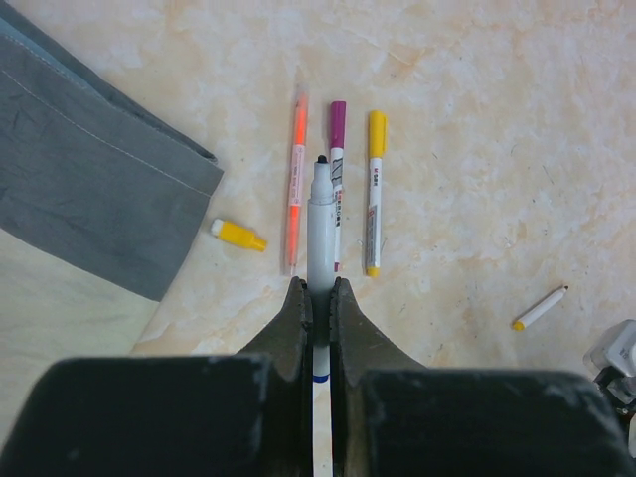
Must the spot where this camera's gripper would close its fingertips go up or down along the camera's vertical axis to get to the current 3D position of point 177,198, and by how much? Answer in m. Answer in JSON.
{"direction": "up", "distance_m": 0.045}

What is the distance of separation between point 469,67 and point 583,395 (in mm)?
422

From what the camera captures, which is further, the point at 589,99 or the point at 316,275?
the point at 589,99

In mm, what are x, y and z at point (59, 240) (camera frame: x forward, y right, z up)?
(221, -152, -1)

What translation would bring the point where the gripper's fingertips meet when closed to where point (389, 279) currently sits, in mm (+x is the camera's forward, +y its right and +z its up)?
(183, 55, -16)

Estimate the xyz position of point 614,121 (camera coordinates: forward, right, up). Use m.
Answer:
(0.475, 0.361, 0.145)

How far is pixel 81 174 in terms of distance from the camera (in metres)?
0.220

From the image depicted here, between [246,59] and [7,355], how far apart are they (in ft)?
0.820

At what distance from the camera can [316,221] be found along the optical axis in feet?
0.383

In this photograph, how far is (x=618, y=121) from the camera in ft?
1.571

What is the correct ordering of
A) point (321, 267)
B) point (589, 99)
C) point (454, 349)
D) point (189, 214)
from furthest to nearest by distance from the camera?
point (589, 99) > point (454, 349) > point (189, 214) > point (321, 267)

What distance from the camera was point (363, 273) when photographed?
12.74 inches

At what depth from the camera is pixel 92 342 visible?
0.230 metres

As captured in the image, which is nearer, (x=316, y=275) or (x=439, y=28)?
(x=316, y=275)

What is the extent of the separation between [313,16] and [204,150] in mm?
157

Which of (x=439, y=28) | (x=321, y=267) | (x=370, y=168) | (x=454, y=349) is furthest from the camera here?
(x=439, y=28)

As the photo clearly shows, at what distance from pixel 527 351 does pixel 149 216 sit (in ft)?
1.211

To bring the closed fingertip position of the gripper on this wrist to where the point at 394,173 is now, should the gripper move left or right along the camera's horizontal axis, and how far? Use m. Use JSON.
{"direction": "right", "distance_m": 0.062}

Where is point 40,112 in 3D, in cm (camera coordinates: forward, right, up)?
(21.3, -15.7, 7.0)

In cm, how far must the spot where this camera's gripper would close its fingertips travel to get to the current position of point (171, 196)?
13.8

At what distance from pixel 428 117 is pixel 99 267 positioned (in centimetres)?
29.8

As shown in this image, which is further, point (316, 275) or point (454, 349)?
point (454, 349)

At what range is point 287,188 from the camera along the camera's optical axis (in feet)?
0.997

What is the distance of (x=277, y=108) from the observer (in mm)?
306

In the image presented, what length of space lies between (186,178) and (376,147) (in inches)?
6.34

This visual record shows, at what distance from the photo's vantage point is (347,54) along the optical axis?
0.335m

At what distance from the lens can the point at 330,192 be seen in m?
0.115
